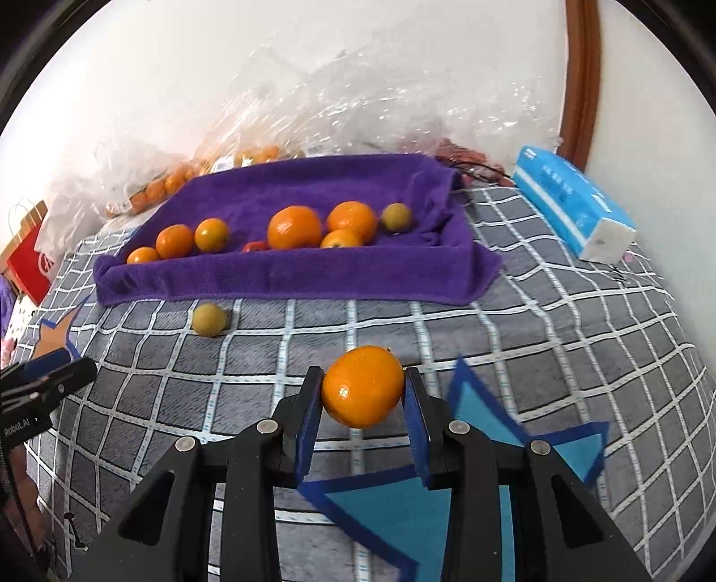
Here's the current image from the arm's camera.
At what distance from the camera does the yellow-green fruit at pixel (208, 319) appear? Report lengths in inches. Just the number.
6.5

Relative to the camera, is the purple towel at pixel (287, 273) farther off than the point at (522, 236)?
No.

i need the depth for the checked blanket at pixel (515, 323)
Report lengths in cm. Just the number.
16.0

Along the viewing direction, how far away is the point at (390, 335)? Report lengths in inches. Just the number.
6.4

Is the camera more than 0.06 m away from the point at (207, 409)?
Yes.

